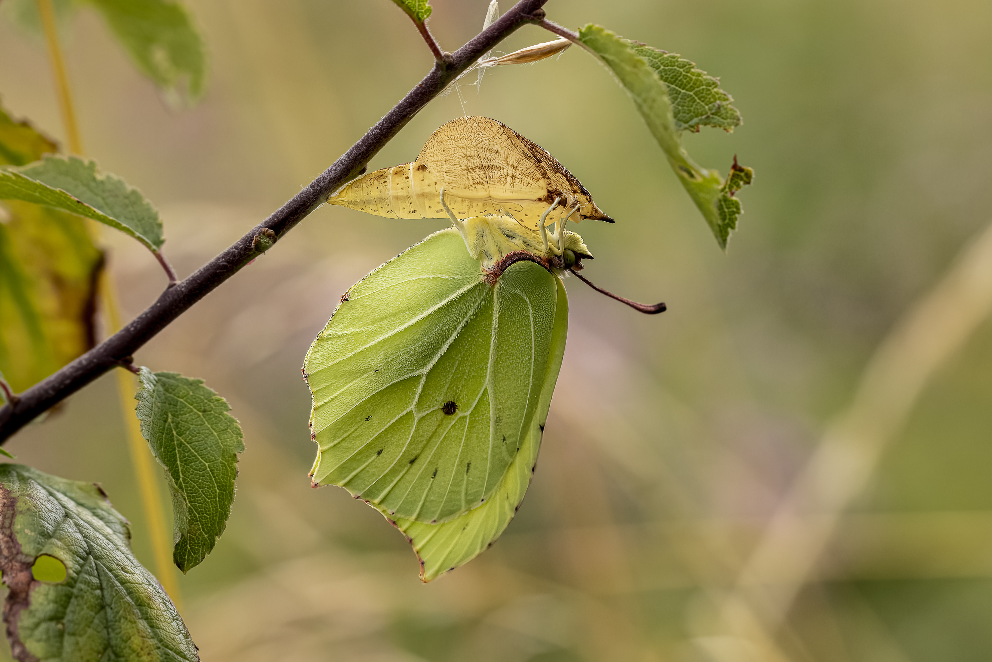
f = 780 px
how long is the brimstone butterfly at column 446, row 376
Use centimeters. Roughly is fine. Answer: 4 centimeters
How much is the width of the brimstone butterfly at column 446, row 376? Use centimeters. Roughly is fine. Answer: 2 centimeters
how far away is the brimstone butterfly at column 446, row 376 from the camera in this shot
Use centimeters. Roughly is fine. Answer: 7 centimeters
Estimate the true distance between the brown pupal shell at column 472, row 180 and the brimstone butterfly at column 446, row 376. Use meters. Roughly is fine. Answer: 0.02 meters
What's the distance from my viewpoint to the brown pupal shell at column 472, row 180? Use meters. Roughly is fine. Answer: 0.06 meters
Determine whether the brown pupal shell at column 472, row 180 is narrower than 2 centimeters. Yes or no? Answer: Yes
